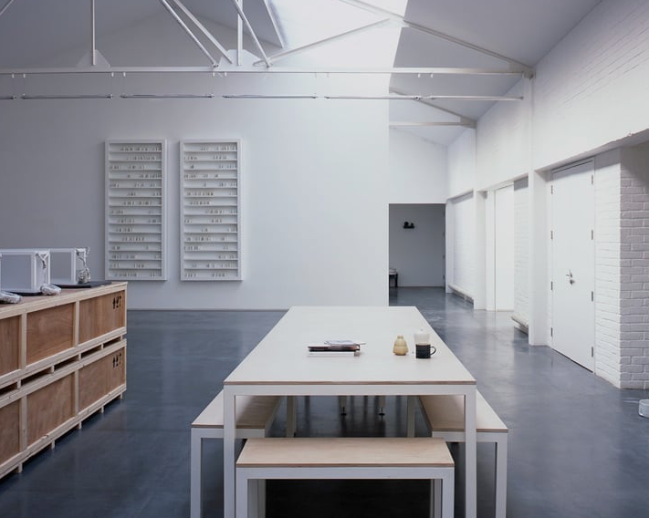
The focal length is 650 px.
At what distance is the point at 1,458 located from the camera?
3.43 meters

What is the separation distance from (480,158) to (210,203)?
4756mm

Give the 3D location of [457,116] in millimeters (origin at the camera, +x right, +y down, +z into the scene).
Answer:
(2492, -2681, 12219)

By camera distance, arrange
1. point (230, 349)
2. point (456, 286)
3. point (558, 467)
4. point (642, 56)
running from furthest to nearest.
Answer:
point (456, 286), point (230, 349), point (642, 56), point (558, 467)

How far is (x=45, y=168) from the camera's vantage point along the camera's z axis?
10779 millimetres

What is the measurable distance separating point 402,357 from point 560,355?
4624 millimetres

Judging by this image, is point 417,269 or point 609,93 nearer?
point 609,93

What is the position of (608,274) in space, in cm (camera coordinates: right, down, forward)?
(253, 14, 591)

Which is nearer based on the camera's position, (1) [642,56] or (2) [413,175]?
(1) [642,56]

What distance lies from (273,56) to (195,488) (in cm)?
613

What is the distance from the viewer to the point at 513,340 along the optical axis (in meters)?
8.31

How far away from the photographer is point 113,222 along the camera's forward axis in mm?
10725

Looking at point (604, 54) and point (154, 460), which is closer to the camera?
point (154, 460)

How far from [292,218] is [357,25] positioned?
3308 millimetres

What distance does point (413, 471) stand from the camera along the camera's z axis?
8.18 ft

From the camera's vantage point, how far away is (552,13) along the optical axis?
6168 mm

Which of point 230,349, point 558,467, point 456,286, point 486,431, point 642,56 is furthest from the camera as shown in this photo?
point 456,286

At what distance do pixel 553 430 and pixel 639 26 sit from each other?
3.02 metres

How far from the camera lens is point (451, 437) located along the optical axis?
2.88 metres

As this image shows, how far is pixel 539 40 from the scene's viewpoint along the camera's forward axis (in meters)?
6.95

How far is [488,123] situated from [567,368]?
5.32m

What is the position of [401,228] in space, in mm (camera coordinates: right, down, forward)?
(1968, -794, 16845)

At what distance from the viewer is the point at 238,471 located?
2.46m
